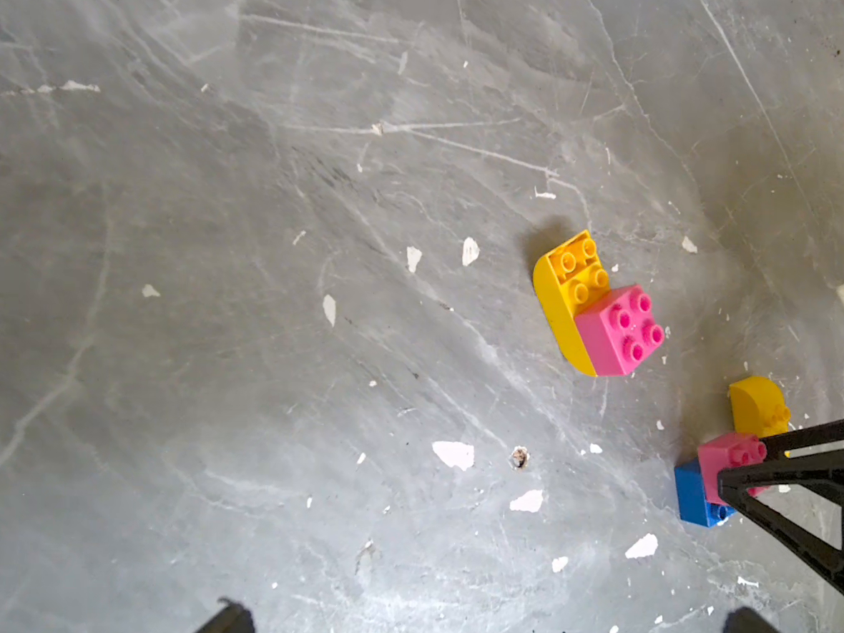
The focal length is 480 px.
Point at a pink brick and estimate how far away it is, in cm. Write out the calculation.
Location: (621, 335)
Opposite edges: (606, 296), (636, 367)
Span in the image = sqrt((636 - 606)^2 + (367 - 296)^2) = 77 px
True span ≈ 3.4 cm
Depth = focal length * true span / span in the image = 480 * 3.4 / 77 = 21.2 cm
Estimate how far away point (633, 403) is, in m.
0.283
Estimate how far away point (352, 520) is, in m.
0.196
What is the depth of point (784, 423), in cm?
31.6
